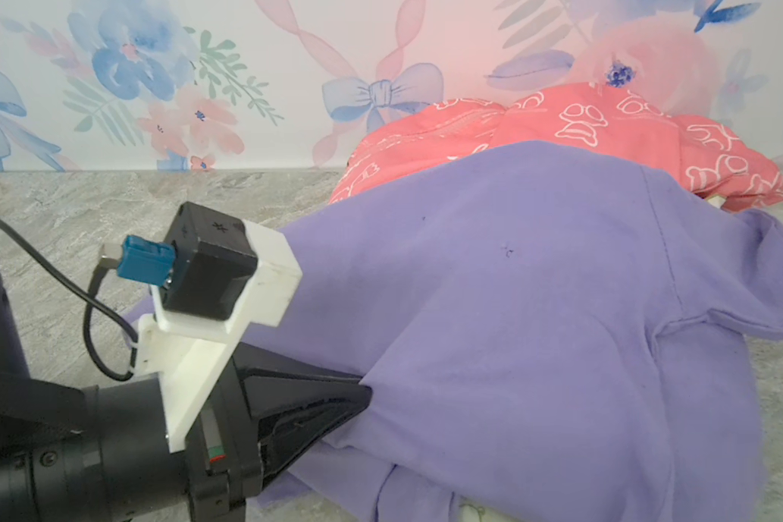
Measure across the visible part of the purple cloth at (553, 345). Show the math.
Actual size ≈ 21.4 cm
Endpoints: (497, 508), (619, 159)
Size in the image = sqrt((619 - 497)^2 + (508 - 159)^2) = 370 px
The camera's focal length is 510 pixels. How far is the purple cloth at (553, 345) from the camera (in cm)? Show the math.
Distance = focal length * actual size / size in the image = 510 * 21.4 / 370 = 29.5 cm
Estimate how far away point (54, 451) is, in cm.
20.3
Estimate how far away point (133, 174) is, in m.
0.685
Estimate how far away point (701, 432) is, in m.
0.266
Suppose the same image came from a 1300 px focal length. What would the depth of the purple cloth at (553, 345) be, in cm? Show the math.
Distance = focal length * actual size / size in the image = 1300 * 21.4 / 370 = 75.2 cm
